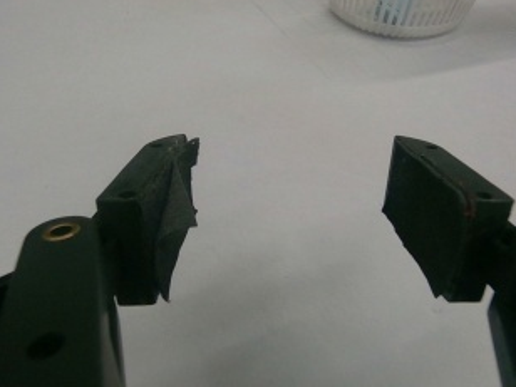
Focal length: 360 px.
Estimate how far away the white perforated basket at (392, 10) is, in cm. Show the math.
Real size: about 11.0 cm
Edge pixels: (332, 10), (468, 10)
Apparent size = 468 - 332 = 136 px
Distance = focal length * real size / apparent size = 360 * 11.0 / 136 = 29.1 cm
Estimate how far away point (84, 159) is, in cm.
18.2
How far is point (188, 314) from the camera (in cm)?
13.4
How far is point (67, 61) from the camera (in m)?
0.24
